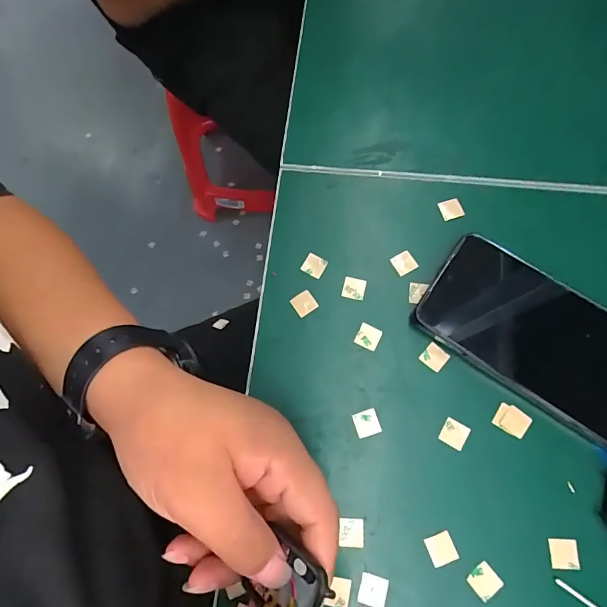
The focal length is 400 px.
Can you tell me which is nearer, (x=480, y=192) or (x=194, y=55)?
(x=480, y=192)

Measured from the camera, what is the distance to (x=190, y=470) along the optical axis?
0.567 ft

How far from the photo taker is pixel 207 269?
3.550 ft

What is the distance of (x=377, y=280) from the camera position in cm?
28.4

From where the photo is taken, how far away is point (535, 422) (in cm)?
24.9

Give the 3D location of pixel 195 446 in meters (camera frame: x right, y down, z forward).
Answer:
(-0.048, 0.064, 0.178)

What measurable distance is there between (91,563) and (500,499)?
0.244m

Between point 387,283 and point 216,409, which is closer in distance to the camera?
point 216,409

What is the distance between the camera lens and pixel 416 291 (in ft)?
0.914

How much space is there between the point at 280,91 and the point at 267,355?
45.6cm

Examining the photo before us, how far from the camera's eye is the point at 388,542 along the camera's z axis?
9.29 inches

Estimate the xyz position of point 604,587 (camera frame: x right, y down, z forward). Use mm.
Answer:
(168, 159, 222)

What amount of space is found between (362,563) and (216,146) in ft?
3.749

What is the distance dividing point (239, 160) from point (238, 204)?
0.281 metres

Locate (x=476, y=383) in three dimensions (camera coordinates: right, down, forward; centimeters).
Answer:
(11.2, 5.2, 25.7)

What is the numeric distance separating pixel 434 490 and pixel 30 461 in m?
0.228

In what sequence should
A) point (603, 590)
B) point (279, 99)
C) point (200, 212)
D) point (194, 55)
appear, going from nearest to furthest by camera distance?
point (603, 590)
point (194, 55)
point (279, 99)
point (200, 212)

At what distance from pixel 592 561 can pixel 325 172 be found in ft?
0.990

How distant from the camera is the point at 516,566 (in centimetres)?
22.9

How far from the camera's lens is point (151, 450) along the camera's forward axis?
0.176m

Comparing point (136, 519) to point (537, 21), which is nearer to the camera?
point (136, 519)

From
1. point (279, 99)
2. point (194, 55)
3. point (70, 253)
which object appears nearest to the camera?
point (70, 253)

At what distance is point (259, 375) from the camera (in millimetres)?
268
